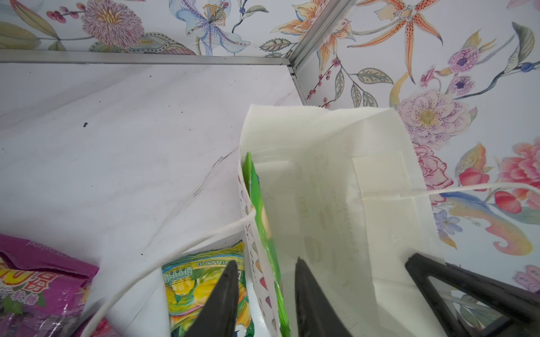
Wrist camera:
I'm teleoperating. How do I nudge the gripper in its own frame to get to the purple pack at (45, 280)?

left: 24 cm; down: 11 cm; forward: 7 cm

